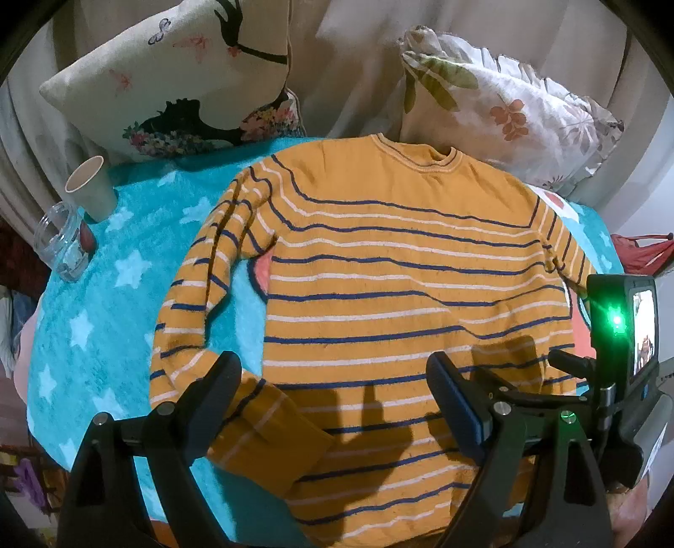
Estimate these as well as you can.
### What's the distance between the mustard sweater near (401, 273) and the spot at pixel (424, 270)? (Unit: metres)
about 0.032m

